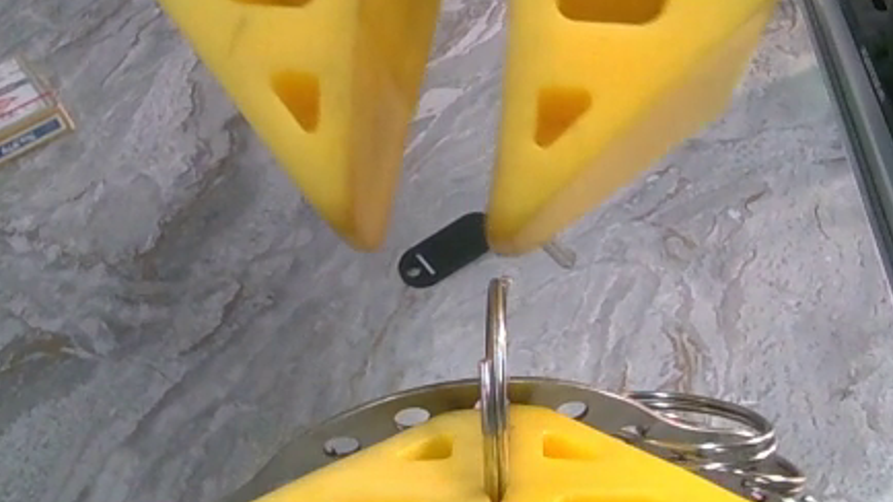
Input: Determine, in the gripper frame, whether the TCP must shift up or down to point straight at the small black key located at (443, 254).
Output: The gripper should go down.
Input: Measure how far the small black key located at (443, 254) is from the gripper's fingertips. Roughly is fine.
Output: Something like 0.26m.
